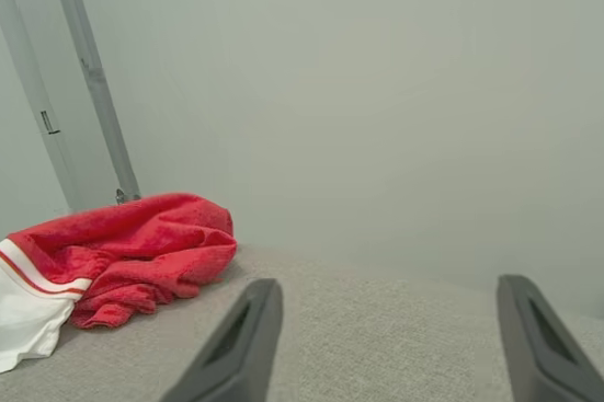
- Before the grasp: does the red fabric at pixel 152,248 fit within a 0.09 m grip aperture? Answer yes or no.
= No
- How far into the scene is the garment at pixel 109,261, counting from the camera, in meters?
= 0.422
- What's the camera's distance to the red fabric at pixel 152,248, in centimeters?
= 43.5
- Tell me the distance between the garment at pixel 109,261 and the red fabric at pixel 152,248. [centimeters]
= 3.4
